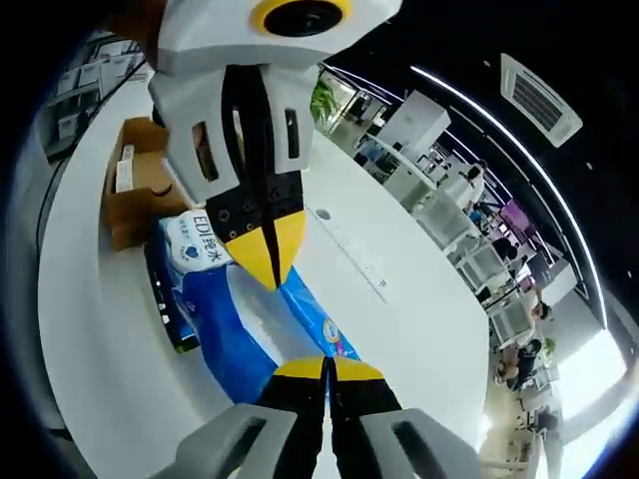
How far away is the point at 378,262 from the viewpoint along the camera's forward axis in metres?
0.49

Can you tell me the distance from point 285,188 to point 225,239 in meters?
0.04

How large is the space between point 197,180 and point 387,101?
6.68 m

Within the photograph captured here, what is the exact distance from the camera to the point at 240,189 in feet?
0.27

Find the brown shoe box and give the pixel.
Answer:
[135,205]

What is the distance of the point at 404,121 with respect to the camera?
4.32 meters

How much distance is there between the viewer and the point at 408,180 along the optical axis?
9.158 feet

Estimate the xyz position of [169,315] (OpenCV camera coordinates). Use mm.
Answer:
(-180, 66, 181)

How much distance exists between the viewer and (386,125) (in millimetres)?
4563

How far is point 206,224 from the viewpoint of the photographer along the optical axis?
0.22 meters

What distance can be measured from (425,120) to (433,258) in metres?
5.19

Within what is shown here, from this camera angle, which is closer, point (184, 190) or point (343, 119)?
point (184, 190)

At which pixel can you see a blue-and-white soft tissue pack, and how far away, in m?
(262, 333), 0.112 m

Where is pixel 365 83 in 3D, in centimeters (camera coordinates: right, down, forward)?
(114.4, -532.4, 470.9)

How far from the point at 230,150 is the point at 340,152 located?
3.528ft

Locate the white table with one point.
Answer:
(399,329)

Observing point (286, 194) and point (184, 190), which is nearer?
point (184, 190)

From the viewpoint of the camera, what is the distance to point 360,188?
776 mm

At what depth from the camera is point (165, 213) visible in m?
0.21

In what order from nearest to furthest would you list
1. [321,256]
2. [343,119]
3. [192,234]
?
1. [192,234]
2. [321,256]
3. [343,119]
